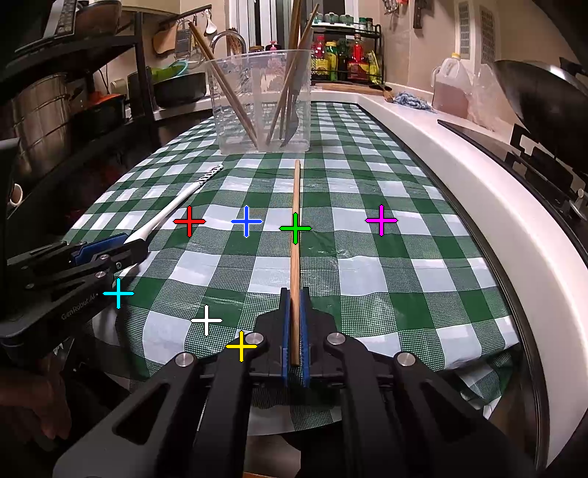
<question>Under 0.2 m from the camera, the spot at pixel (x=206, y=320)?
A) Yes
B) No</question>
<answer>A</answer>
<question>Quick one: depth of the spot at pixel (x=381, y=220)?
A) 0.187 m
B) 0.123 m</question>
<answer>A</answer>
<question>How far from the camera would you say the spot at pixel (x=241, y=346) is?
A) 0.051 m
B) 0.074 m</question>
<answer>B</answer>
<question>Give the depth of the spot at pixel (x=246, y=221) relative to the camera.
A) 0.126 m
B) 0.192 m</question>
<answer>B</answer>
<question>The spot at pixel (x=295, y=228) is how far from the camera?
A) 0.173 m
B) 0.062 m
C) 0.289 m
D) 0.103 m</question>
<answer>A</answer>
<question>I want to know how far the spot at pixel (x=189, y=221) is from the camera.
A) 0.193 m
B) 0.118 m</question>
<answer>A</answer>
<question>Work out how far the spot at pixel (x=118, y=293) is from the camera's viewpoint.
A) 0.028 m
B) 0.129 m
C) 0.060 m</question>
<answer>B</answer>
